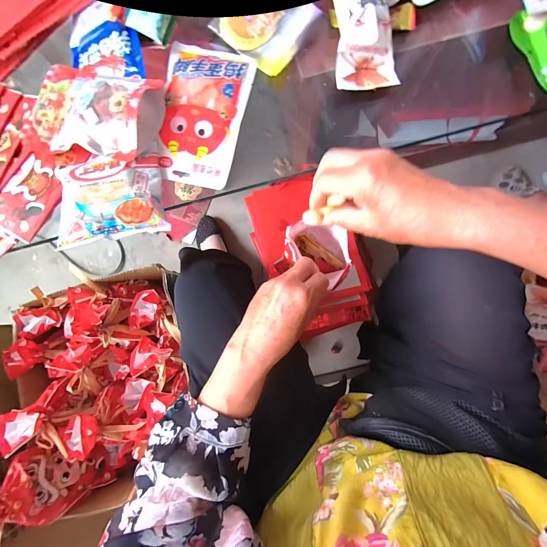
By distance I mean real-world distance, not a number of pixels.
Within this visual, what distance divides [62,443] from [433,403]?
55.0 cm

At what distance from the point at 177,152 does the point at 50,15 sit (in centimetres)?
27.4

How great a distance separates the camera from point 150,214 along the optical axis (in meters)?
0.298

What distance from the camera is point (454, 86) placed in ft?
1.776

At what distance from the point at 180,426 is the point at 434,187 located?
1.055ft

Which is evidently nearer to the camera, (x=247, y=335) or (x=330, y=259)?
(x=247, y=335)

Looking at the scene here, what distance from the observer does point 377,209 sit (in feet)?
0.702

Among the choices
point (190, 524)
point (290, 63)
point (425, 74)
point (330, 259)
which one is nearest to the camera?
point (190, 524)

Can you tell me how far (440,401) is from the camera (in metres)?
0.319

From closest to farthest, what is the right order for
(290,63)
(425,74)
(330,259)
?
(290,63) → (330,259) → (425,74)

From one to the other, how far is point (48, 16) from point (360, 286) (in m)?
0.645

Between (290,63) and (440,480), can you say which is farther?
(290,63)

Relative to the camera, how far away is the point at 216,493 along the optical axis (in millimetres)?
250

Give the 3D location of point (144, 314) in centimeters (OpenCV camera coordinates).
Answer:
(-22.4, 7.2, 45.5)

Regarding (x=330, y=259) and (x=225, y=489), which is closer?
(x=225, y=489)

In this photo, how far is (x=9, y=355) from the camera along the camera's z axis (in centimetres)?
45.8

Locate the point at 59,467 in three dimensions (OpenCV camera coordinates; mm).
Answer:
(-361, 327, 440)

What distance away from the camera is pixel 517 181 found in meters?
0.739

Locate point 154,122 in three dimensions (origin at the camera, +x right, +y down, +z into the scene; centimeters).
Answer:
(-15.0, -19.0, 32.9)

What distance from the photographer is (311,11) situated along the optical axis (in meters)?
0.335

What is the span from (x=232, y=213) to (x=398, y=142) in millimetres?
504

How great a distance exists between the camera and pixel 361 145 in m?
0.729

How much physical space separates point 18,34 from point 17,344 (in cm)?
47.4
